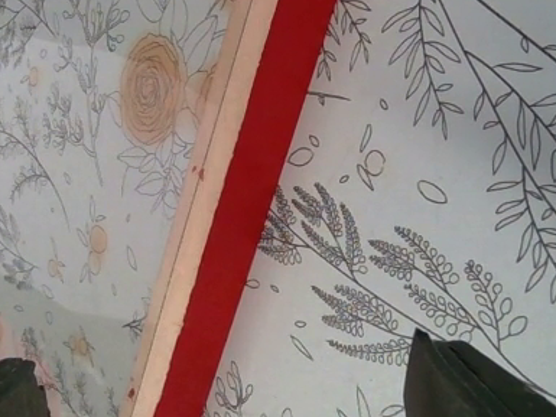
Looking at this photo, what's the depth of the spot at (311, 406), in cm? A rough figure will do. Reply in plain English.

Relative to the camera, the spot at (311, 406) sits at a depth of 17 centimetres.

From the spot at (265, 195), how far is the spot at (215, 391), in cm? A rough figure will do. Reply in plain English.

The spot at (265, 195) and the spot at (215, 391) sit about 7 centimetres from each other.

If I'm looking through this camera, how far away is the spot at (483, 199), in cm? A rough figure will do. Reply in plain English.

Seen from the camera, the spot at (483, 199) lies at a depth of 13 centimetres.

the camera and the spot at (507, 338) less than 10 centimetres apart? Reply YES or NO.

NO.

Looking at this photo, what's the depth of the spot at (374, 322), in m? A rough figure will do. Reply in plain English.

In this image, the depth of the spot at (374, 322) is roughly 0.15 metres.

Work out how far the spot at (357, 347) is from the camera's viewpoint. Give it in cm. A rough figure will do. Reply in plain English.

The camera is separated from the spot at (357, 347) by 16 centimetres.

